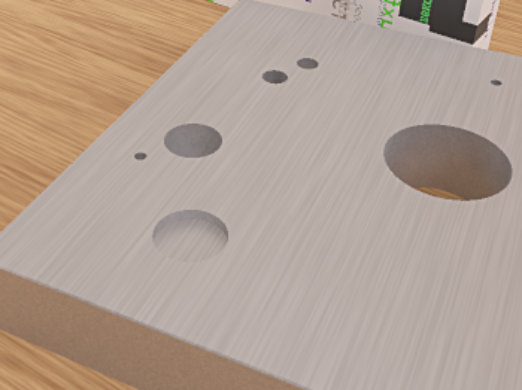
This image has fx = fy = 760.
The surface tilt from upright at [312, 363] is 90 deg.
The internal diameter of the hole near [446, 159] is 0.046 m.
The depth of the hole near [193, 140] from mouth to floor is 0.011 m.
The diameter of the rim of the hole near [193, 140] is 0.022 m.
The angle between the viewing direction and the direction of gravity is 50 deg.
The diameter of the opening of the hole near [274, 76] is 0.011 m.
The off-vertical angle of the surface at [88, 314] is 0 deg.
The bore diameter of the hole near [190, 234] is 0.025 m.
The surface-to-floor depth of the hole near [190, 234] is 0.004 m.
